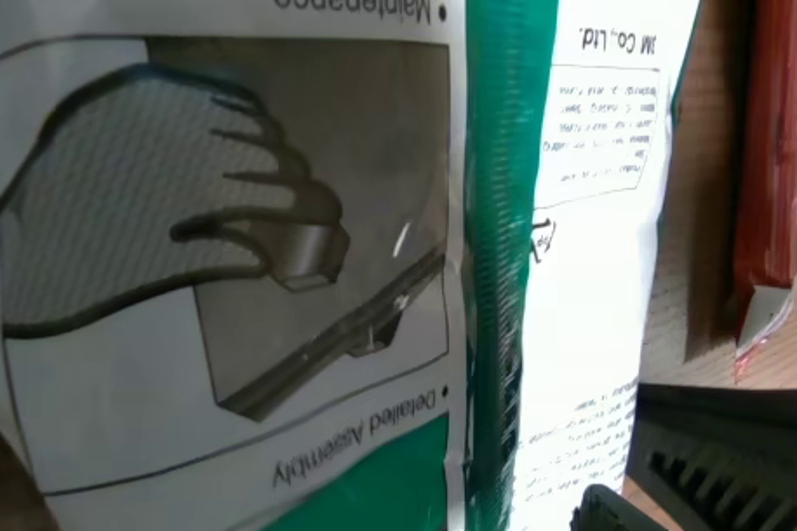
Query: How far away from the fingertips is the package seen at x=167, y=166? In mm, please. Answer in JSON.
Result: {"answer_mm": 66}
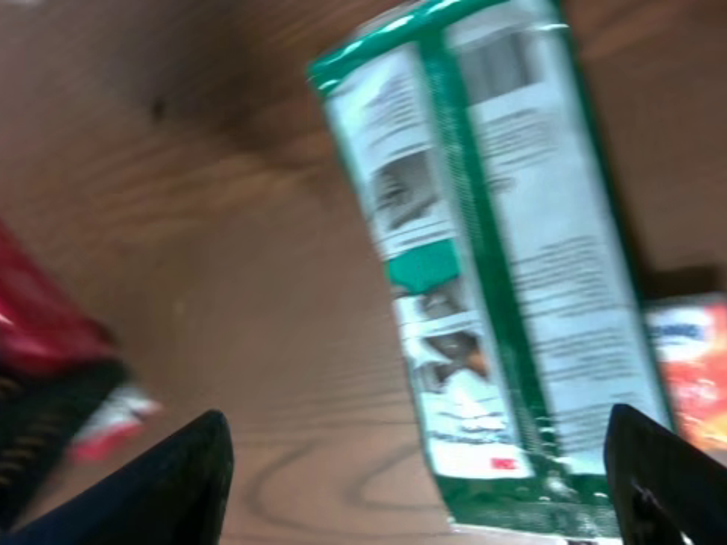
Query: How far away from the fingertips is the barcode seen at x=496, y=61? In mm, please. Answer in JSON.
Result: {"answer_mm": 207}
